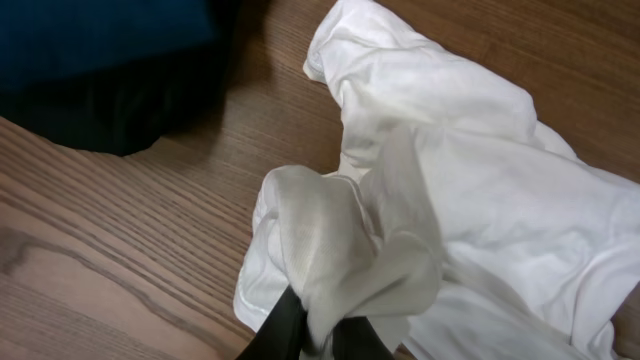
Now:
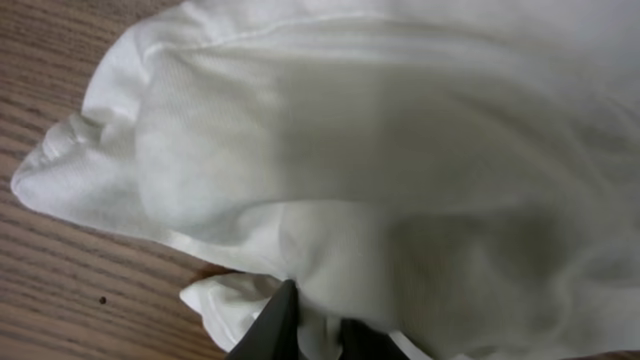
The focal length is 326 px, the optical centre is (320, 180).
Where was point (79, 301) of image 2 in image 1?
[231, 291]
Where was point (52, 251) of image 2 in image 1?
[229, 264]
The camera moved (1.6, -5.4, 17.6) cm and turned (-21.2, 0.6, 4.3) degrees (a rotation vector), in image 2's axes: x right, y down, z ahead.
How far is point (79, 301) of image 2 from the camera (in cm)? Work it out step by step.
Same point in image 1: (231, 291)
Lens distortion: small
With the camera's turn undone = (231, 291) rotated by (21.2, -0.6, -4.3) degrees = (236, 173)
Disparity in x = 236 - 79 = 157 px
Pixels from centre = 236 - 320 = -84 px
Depth = (focal length * move right - pixels from centre * move ahead) / disparity = (326 * 1.6 - (-84) * 17.6) / 157 = (521.6 - (-1478.4)) / 157 = 2000 / 157 = 12.7 cm
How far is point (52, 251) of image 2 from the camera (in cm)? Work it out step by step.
Same point in image 1: (229, 264)
Lens distortion: small
With the camera's turn undone = (229, 264) rotated by (21.2, -0.6, -4.3) degrees = (230, 148)
Disparity in x = 230 - 52 = 178 px
Pixels from centre = 230 - 320 = -90 px
Depth = (focal length * move right - pixels from centre * move ahead) / disparity = (326 * 1.6 - (-90) * 17.6) / 178 = (521.6 - (-1584)) / 178 = 2105.6 / 178 = 11.8 cm
